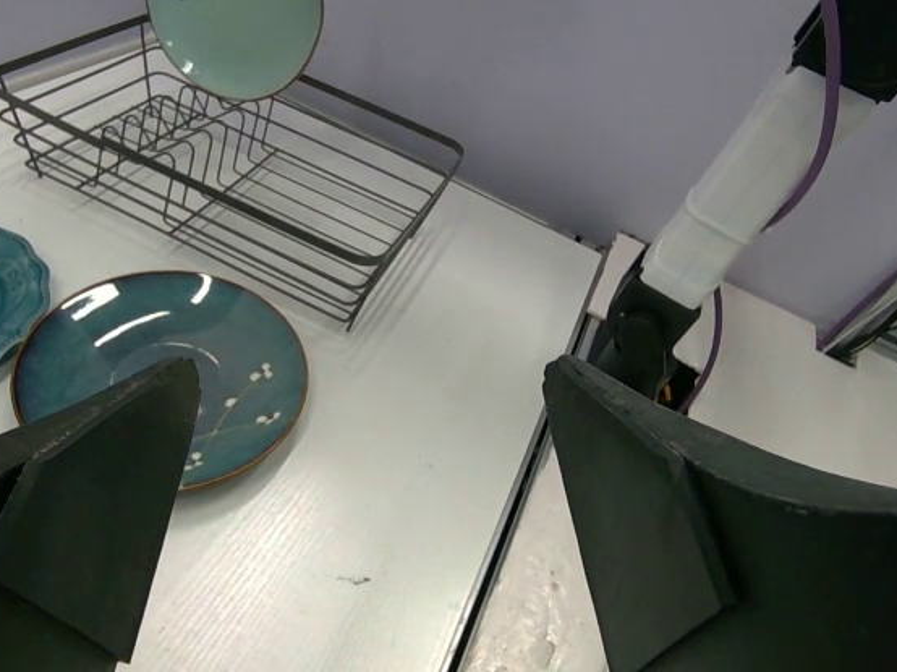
forward reach from the fingertips to the dark teal plate @ 128,323:
227 millimeters.
left or right from the jaws to the dark teal plate @ 128,323:
Left.
